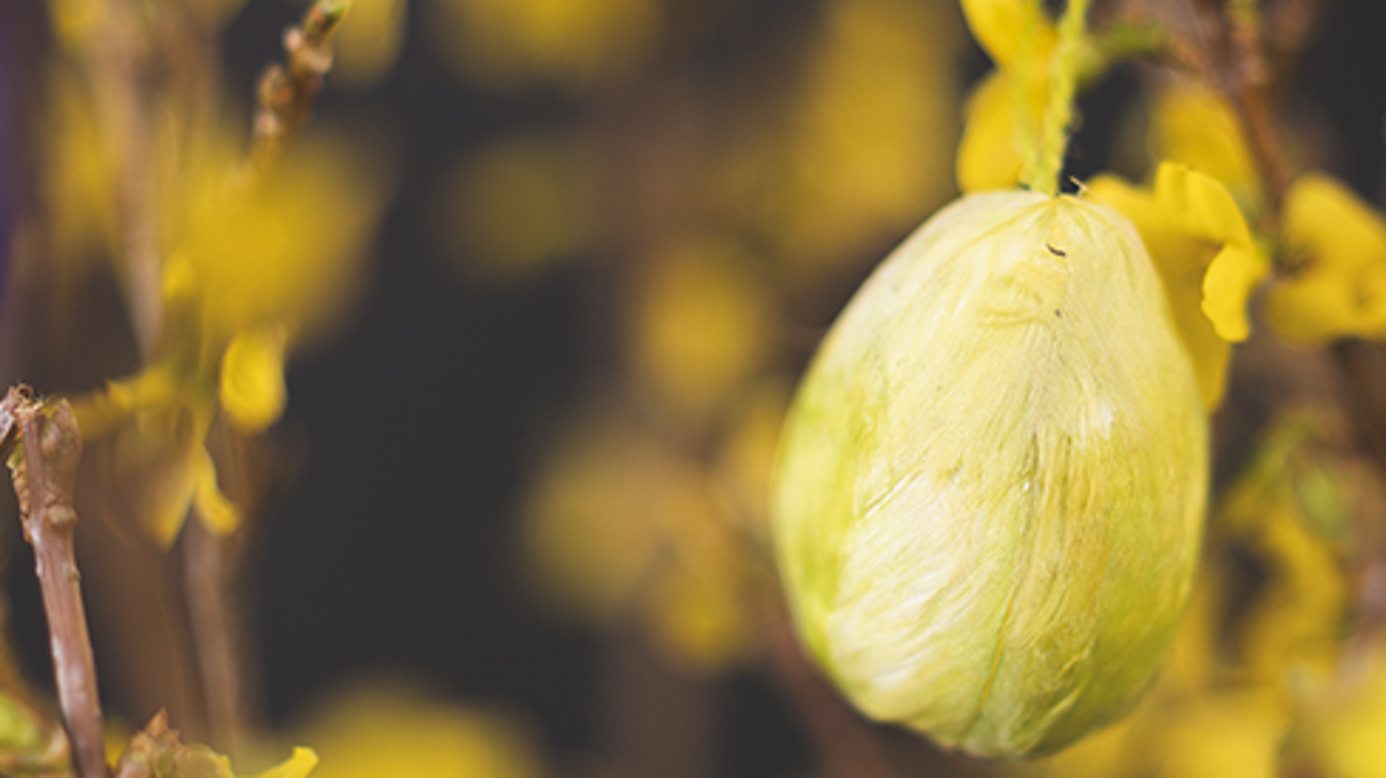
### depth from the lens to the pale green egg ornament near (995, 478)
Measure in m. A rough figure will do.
0.19

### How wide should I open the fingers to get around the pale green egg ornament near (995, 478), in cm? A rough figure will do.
4

